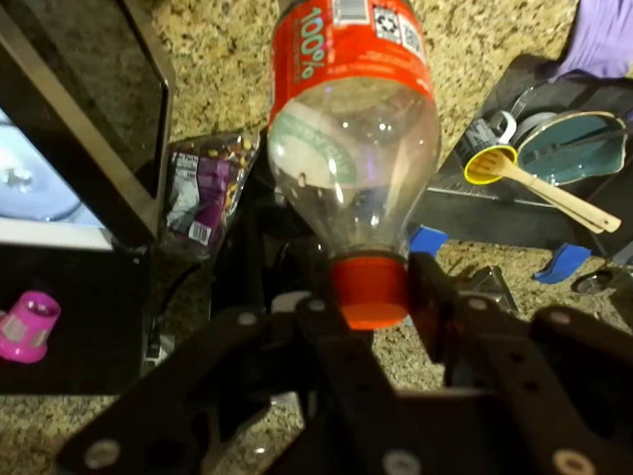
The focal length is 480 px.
> How far into the scene is point [225, 345], counting from the camera in cm?
I'd say 10.7 cm.
> Taking depth into account, what's the distance between the red cap seen at [366, 284] and point [414, 355] in cm?
Looks like 81.7 cm.
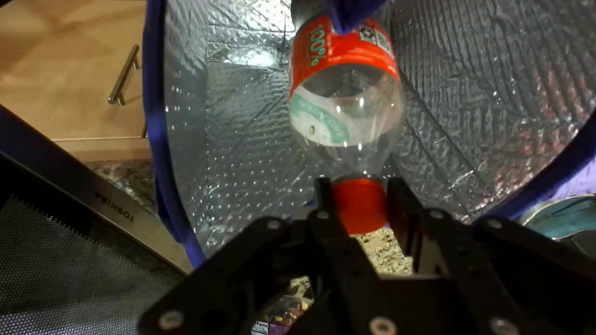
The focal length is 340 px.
> How far into the scene is the bottle seen at [347, 116], counting from the camera in cm?
I'd say 16.4 cm.
> Taking depth into account, what's the distance between the bottle seen at [347, 116] and point [45, 114] in cm?
Looks like 51.6 cm.
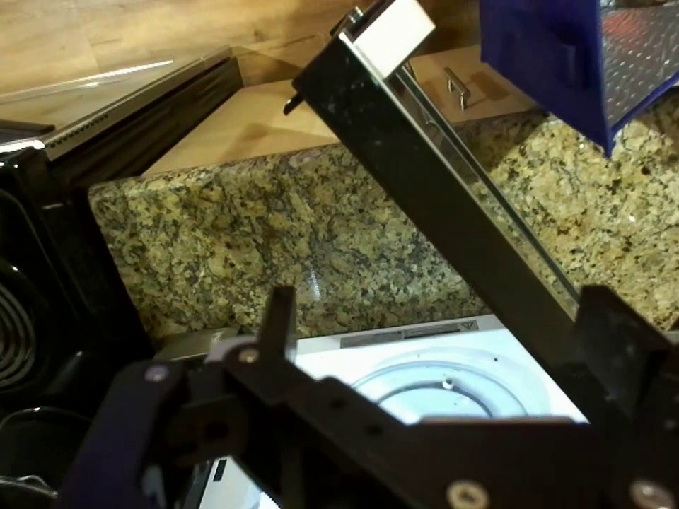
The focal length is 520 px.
> How far into the scene is point [329, 304], counting from the camera in cm?
I'd say 64.9 cm.
> Taking depth into account, what's the distance between the bag seen at [540, 63] and point [236, 227] in cm?
Looks like 35.9 cm.
